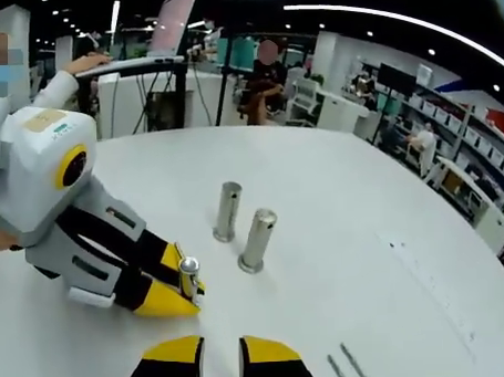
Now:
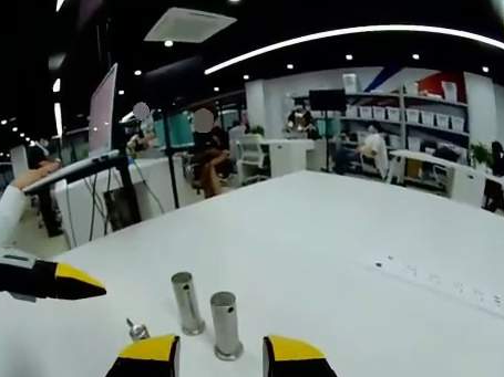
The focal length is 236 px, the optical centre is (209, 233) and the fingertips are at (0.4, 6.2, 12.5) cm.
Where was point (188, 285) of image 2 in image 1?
[236, 195]
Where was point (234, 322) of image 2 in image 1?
[266, 239]
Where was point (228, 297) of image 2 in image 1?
[271, 215]
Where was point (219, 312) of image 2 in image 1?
[259, 224]
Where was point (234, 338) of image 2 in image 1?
[260, 254]
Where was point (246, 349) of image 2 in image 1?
[265, 268]
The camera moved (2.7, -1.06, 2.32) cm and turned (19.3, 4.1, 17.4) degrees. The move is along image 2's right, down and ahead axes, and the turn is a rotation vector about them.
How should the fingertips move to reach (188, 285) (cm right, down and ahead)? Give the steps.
Same point in image 1: (236, 195)
Lens distortion: small
With the camera's turn undone = (236, 195) rotated by (-19.3, -4.1, -17.4) degrees = (219, 270)
Shift in x = 219 - 188 = 31 px
Pixels from centre = 219 - 209 = 10 px
Depth = (focal length × move right - pixels from centre × move ahead) / shift = (236 × 2.7 - 10 × 2.32) / 31 = (637.2 - 23.2) / 31 = 614 / 31 = 19.8 cm
Right of the camera = (x - centre x) × depth / focal length = (188 - 209) × 19.8 / 236 = -1.8 cm
Down from the camera = (y - centre y) × depth / focal length = (285 - 233) × 19.8 / 236 = 4.4 cm
Offset = (right, down, depth) - fingertips = (-1.8, 4.4, 19.8) - (0.4, 6.2, 12.5) = (-2.2, -1.8, 7.3) cm
If I closed now, would that point be between the fingertips? no
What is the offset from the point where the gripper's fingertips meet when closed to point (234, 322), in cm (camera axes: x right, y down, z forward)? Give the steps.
Same point in image 1: (266, 239)
Lens distortion: small
With the camera's turn undone = (266, 239) rotated by (-19.3, -4.1, -17.4) degrees = (263, 304)
Shift in x = 263 - 234 = 29 px
Pixels from centre = 263 - 209 = 54 px
Depth = (focal length × move right - pixels from centre × move ahead) / shift = (236 × 2.7 - 54 × 2.32) / 29 = (637.2 - 125.28) / 29 = 511.92 / 29 = 17.7 cm
Right of the camera ≈ 1.9 cm
Down from the camera ≈ 7.1 cm
Offset = (right, down, depth) - fingertips = (1.9, 7.1, 17.7) - (0.4, 6.2, 12.5) = (1.5, 0.9, 5.2) cm
If I closed now, would that point be between the fingertips? no
